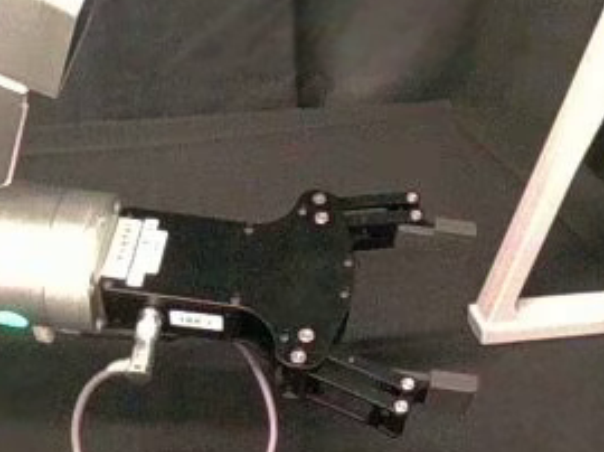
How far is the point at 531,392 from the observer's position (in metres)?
0.46

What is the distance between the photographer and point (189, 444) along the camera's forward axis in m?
0.42

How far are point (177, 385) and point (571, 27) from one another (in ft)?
1.70

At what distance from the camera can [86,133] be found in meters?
0.75

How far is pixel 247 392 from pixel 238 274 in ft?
0.42

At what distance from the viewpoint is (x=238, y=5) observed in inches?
29.10

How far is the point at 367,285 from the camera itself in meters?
0.55

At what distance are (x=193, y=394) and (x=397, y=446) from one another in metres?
0.11

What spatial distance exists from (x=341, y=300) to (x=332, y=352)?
0.02m

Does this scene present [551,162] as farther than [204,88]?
No

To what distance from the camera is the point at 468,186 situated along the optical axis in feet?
2.20

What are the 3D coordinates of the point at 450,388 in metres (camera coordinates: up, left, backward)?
(-0.062, -0.057, -0.329)

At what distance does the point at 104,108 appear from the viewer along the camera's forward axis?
76.7 centimetres

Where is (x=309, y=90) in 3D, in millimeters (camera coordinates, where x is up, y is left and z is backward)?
(118, -8, -796)

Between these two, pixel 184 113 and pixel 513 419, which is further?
pixel 184 113

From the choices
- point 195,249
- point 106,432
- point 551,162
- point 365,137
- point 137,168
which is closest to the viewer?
point 195,249

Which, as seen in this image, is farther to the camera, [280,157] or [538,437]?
[280,157]

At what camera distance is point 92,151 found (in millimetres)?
718

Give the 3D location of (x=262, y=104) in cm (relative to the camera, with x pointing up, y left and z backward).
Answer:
(10.5, 3.3, -78.8)

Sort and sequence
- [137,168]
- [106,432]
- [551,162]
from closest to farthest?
[106,432], [551,162], [137,168]

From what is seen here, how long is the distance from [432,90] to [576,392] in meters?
0.41

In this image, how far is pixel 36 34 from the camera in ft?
0.80

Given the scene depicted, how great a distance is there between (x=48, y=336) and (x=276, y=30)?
44.4cm
